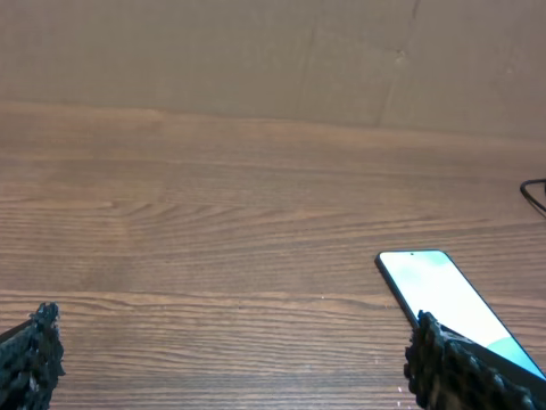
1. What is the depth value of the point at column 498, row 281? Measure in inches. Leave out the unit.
14.9
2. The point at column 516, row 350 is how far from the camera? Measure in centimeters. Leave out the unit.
30.6
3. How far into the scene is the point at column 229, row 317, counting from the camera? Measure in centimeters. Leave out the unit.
28.9
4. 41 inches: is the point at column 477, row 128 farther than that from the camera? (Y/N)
N
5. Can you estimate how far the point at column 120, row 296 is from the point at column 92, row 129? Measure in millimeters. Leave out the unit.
312
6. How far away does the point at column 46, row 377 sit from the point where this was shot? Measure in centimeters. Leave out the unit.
8.4
